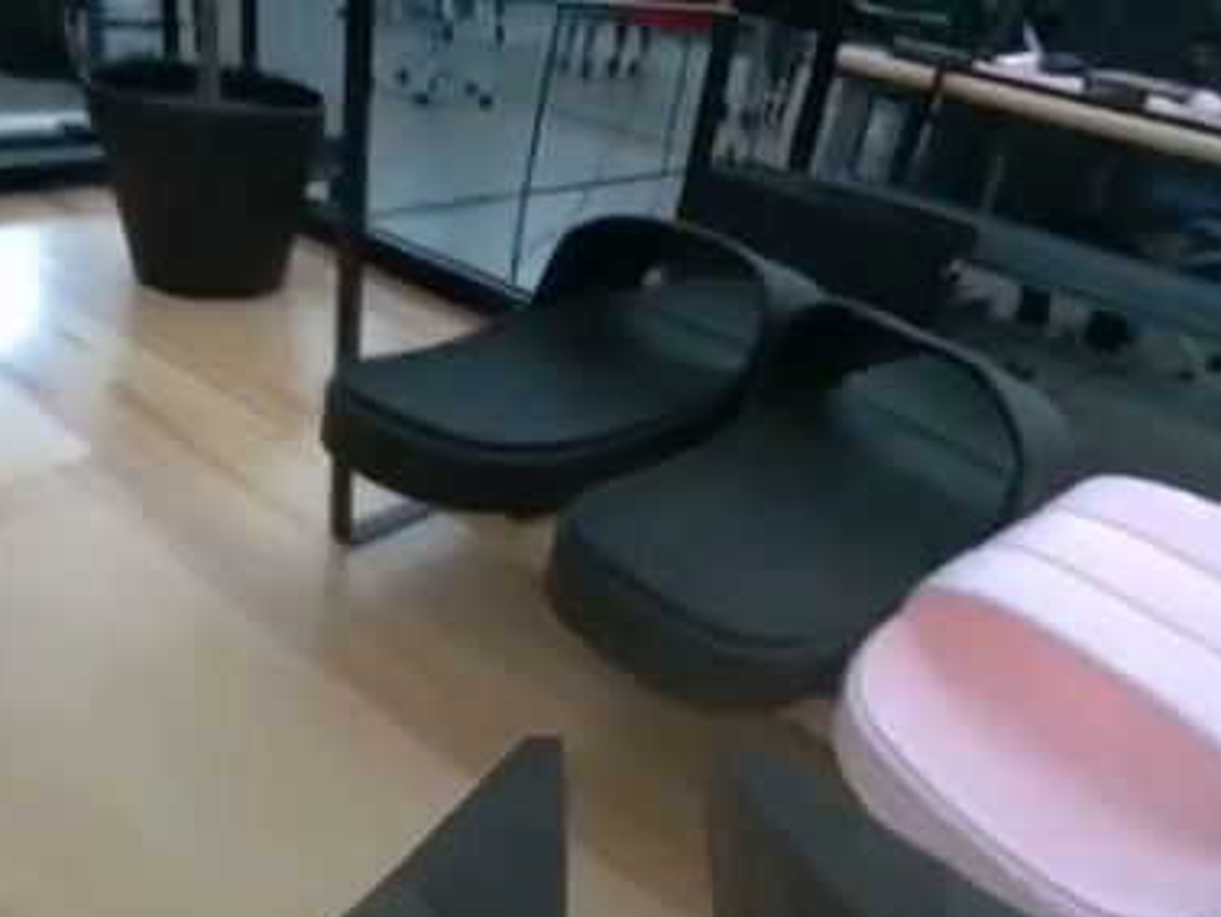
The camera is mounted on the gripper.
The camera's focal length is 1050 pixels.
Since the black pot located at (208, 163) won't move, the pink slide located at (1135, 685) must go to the left in the image to meet it.
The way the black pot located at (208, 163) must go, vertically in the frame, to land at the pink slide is down.
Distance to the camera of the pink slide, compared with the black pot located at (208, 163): closer.
